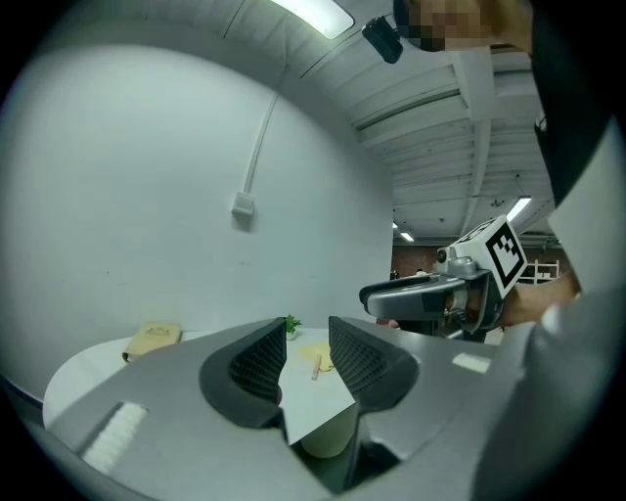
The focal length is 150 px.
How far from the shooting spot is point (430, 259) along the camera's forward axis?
3819mm

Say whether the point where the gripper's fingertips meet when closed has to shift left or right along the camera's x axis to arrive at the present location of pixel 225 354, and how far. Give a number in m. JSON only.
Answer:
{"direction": "left", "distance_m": 0.049}

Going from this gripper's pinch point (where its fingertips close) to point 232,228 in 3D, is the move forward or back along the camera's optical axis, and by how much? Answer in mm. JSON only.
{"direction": "forward", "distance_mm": 495}

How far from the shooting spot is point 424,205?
268.8 centimetres

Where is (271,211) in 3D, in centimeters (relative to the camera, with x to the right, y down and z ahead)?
(-18.6, -18.7, 72.6)

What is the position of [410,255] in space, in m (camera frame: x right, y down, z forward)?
(3.369, 0.243, 4.294)

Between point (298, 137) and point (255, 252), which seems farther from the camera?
point (298, 137)

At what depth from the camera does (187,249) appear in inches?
19.21

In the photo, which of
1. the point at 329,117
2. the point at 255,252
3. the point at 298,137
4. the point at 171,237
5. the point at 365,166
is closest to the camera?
the point at 171,237

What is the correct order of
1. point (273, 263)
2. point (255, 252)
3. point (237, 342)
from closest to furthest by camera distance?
1. point (237, 342)
2. point (255, 252)
3. point (273, 263)

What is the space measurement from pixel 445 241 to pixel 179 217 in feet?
18.90

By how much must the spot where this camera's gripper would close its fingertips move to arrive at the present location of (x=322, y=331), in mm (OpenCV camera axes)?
(67, 384, 607)

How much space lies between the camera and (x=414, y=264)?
4146 millimetres

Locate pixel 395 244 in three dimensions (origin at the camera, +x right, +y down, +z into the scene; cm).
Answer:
(290.8, -14.6, 447.8)

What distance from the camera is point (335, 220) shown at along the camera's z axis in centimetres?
105.6

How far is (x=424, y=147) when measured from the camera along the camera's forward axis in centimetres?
128.2

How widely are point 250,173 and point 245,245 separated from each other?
0.34 m

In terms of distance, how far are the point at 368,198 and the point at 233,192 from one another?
126.0 centimetres

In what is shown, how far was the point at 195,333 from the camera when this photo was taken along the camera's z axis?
479mm

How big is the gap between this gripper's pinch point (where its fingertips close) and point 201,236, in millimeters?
613

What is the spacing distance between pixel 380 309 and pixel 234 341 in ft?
0.40

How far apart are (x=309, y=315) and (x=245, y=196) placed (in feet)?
2.58

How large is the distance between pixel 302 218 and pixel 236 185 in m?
0.41

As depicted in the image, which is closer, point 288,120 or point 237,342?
point 237,342

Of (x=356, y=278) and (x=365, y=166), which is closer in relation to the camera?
(x=356, y=278)

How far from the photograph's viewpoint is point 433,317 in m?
0.10

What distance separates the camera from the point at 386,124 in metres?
1.10
